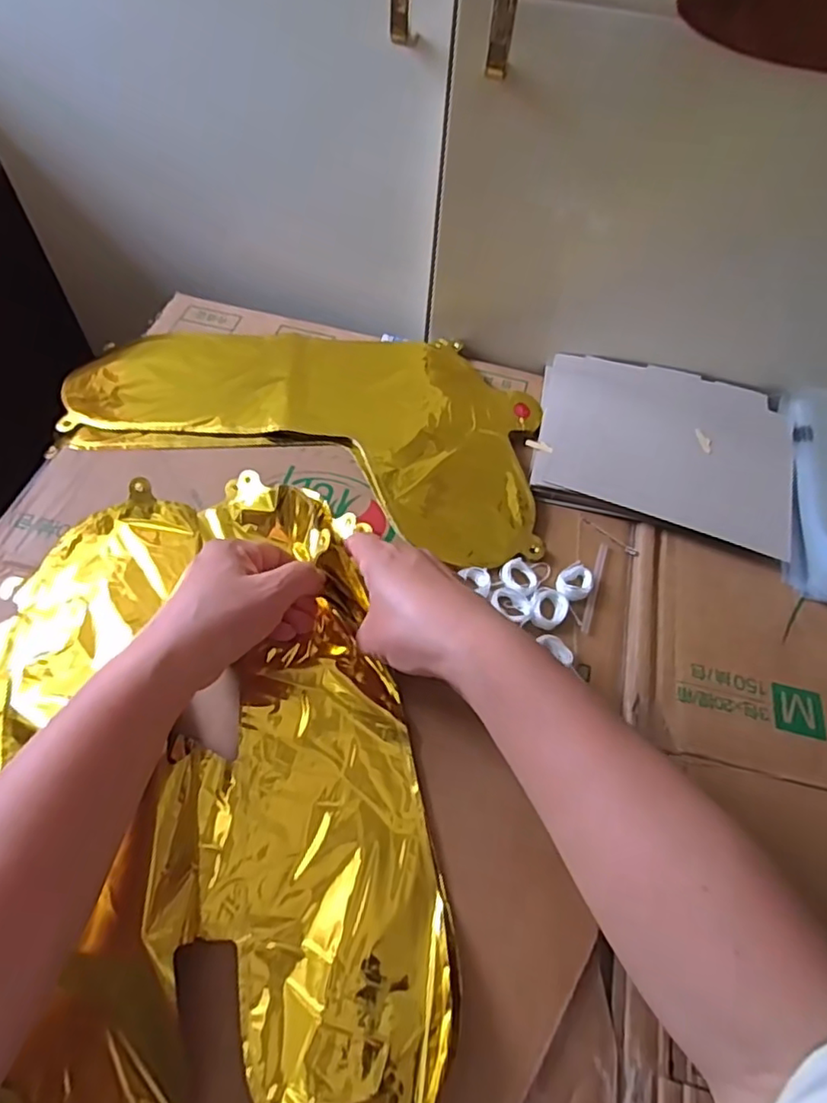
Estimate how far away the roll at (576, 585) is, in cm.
44.9
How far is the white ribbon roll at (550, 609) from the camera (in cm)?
43.5
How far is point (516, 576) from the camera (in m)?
0.442
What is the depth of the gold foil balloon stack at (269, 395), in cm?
52.0
